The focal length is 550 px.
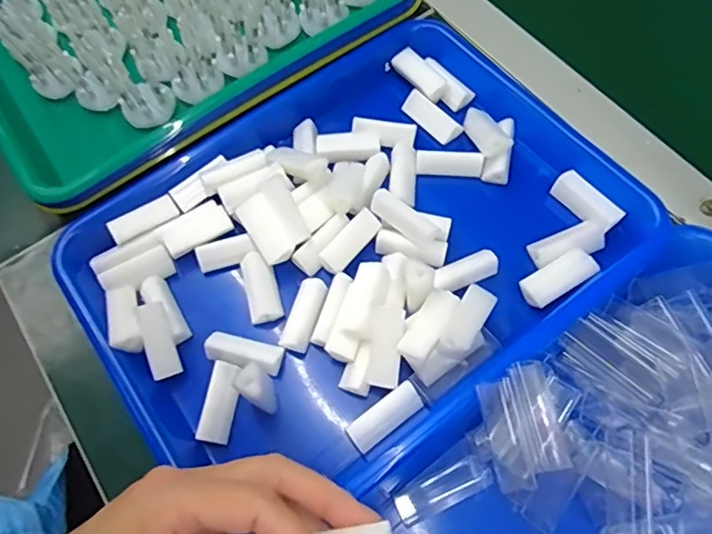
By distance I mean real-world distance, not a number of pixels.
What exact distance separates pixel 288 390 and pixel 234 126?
19.0 centimetres

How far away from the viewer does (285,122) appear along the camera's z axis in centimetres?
40.9

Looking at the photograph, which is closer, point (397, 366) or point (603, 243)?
point (397, 366)

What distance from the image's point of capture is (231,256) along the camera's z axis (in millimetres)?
368

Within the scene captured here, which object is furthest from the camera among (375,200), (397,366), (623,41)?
(623,41)

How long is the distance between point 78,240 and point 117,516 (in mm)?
203

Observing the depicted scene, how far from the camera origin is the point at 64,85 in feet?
1.353

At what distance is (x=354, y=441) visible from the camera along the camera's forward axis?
31.5 cm

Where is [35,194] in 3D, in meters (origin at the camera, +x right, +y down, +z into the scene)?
(-0.211, -0.048, 0.357)

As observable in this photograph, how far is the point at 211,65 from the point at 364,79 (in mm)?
115

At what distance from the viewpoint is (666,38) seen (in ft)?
3.400

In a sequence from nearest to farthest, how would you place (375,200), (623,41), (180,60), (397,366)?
(397,366) → (375,200) → (180,60) → (623,41)

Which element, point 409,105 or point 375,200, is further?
point 409,105

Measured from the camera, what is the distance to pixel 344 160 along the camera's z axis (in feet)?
1.282

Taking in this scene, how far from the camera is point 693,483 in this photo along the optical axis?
0.294m

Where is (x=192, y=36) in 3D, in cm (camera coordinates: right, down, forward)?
(-12.5, -17.6, 41.6)

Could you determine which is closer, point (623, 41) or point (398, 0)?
point (398, 0)

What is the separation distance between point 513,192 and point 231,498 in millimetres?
275

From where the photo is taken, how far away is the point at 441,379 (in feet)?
1.102

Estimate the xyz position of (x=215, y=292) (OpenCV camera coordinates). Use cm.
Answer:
(-9.5, 1.7, 37.2)

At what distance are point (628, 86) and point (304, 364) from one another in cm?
102.2

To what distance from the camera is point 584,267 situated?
347 millimetres

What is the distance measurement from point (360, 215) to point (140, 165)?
0.155 metres
